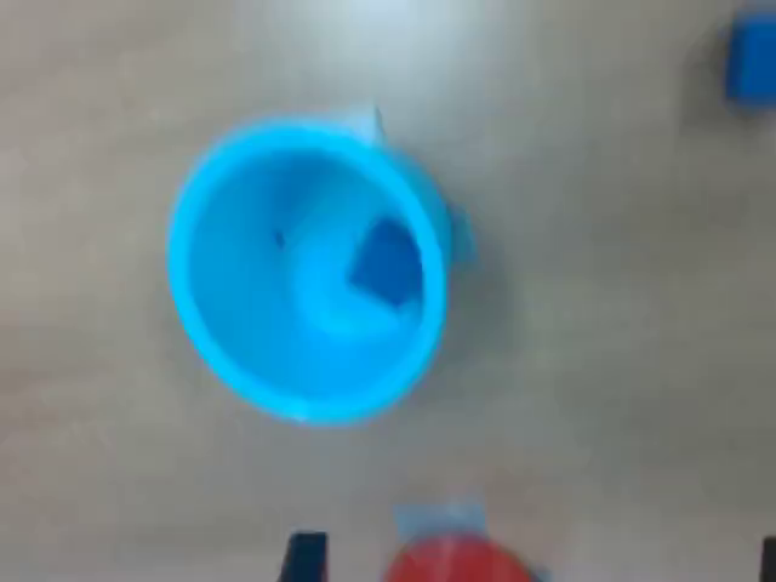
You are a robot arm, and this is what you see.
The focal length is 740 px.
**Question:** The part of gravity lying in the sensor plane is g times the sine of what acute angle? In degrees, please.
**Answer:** 21

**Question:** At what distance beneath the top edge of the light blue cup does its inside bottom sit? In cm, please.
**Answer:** 7.0

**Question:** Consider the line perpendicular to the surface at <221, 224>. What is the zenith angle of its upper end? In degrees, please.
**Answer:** 86

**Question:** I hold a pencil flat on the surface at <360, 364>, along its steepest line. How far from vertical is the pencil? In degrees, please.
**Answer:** 3

